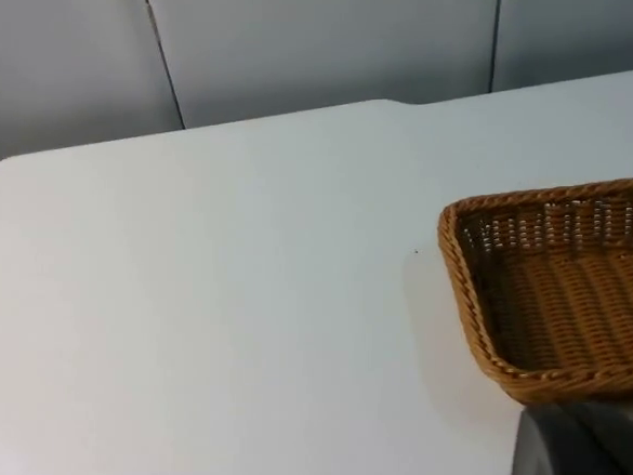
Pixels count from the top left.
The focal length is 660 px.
sensor-to-pixel [129, 457] distance - 47.5 centimetres
camera proximity pixel [116, 250] vs pixel [477, 220] - Pixel [477, 220]
pixel [162, 339] compared to pixel [431, 61], nearer - Pixel [162, 339]
camera-to-pixel [94, 384] distance - 52.7 centimetres
pixel [442, 382] depth estimate - 50.0 centimetres
